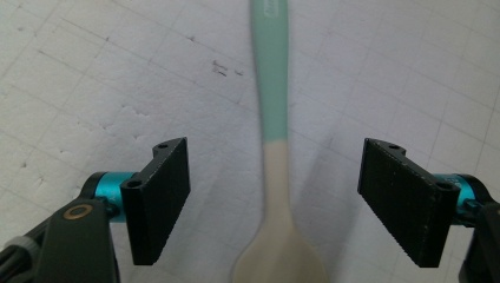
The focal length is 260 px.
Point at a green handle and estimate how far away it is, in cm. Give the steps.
Location: (265, 63)
Edges: (258, 71), (287, 70)
Size in the image = √((287 − 258)² + (71 − 70)²) = 29 px
Physical size ≈ 1.5 cm
Depth = focal length × physical size / size in the image = 260 × 1.5 / 29 = 13.4 cm
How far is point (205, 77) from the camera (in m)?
0.12
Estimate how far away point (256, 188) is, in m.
0.12
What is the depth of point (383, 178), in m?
0.08
